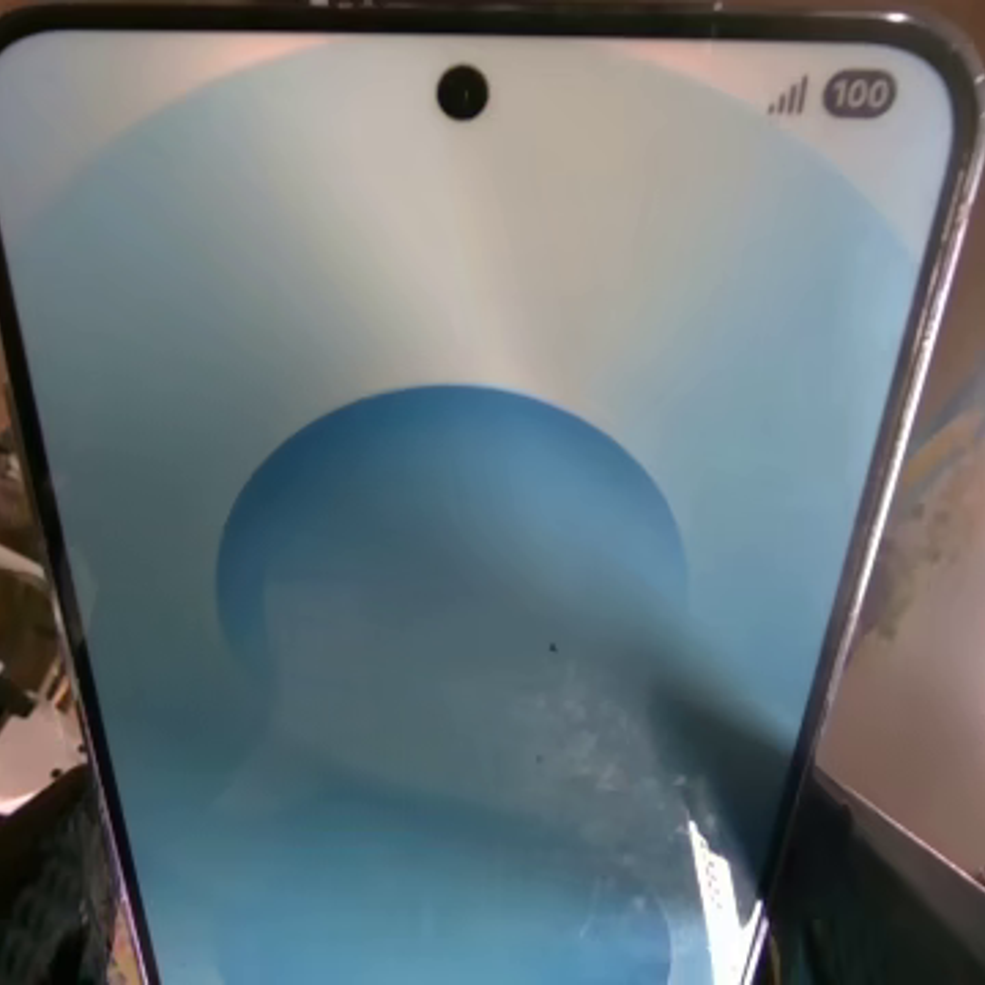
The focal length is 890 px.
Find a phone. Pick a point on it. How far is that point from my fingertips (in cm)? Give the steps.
Where the fingertips would meet: at (441, 809), depth ≈ 9.5 cm
Phone: at (469, 277), depth ≈ 6.9 cm
Ahead = object depth − fingertip depth = 6.9 − 9.5 = -2.6 cm
Right of the fingertips ≈ 0.2 cm
Down from the fingertips ≈ -5.0 cm
Distance = √(ahead² + right² + down²) = √((-2.6)² + 0.2² + (-5.0)²) = 5.6 cm
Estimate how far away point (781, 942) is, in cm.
8.5
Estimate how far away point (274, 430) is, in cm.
7.4
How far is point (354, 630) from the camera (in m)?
0.08
